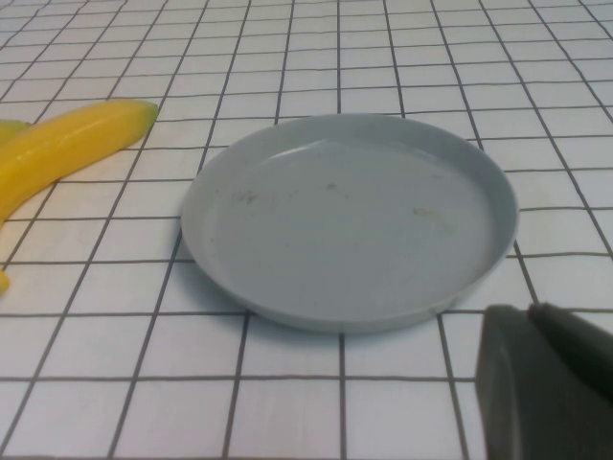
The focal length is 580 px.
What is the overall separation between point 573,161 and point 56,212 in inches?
13.06

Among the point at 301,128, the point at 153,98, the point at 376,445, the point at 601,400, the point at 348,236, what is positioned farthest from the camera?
the point at 153,98

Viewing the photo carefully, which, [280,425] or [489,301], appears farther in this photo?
[489,301]

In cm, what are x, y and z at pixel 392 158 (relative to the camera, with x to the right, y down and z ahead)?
(5.9, -5.6, 39.0)

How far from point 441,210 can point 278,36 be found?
0.296 metres

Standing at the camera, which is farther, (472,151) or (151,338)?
(472,151)

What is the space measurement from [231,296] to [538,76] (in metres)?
0.328

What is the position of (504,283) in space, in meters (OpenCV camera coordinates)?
(0.103, 0.021, 0.302)

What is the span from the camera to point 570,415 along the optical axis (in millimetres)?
76

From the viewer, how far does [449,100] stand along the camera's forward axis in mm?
448

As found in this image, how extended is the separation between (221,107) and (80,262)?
0.601ft

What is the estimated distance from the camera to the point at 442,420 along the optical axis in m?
0.246

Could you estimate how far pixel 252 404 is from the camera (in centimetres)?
25.7

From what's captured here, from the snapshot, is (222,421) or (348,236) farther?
(348,236)

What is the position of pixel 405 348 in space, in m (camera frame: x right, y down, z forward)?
(0.048, 0.050, 0.274)

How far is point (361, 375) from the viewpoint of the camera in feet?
0.870

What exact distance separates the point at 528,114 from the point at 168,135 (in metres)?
0.264

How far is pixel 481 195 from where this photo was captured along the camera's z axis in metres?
0.347

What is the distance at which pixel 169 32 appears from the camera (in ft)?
1.914

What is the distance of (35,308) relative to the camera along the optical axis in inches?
12.20

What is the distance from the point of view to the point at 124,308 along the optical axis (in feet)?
1.003

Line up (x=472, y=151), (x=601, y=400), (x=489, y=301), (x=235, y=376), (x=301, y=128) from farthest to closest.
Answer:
(x=301, y=128)
(x=472, y=151)
(x=489, y=301)
(x=235, y=376)
(x=601, y=400)

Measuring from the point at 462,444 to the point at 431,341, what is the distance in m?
0.053
